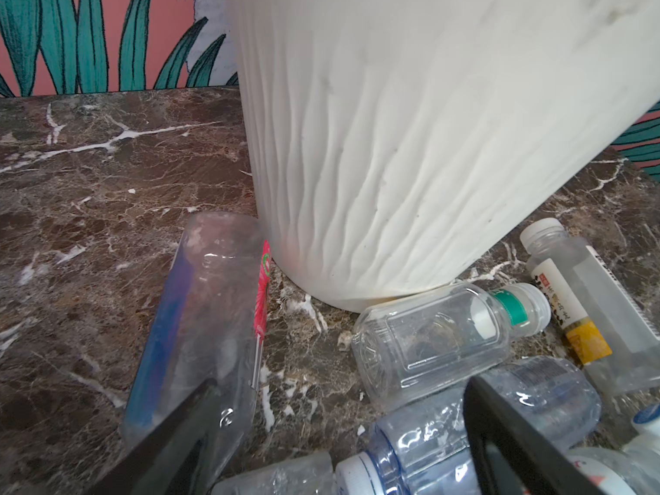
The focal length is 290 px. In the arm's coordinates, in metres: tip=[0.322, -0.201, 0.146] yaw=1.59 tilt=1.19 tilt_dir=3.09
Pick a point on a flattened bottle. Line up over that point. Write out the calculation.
Flattened bottle: pixel (206, 316)
Where the gripper would land: (299, 448)
Offset right in the picture: about -0.066 m
Offset up in the picture: about 0.053 m
Picture right, in the arm's axes = (cos(yaw), sin(yaw)) = (cos(1.59), sin(1.59)) = (-0.019, 1.000)
Picture up, in the arm's axes = (-sin(yaw), cos(yaw)) = (-1.000, -0.019)
Move = offset right * picture right + offset up * picture up = -0.066 * (-0.019, 1.000) + 0.053 * (-1.000, -0.019) = (-0.052, -0.067) m
Goal = tip + move = (0.322, -0.201) + (-0.052, -0.067) = (0.270, -0.268) m
Distance to move = sqrt((-0.052)^2 + (-0.067)^2) = 0.085 m
Lined up before the move (within 0.02 m)? 0.085 >= 0.02, so no
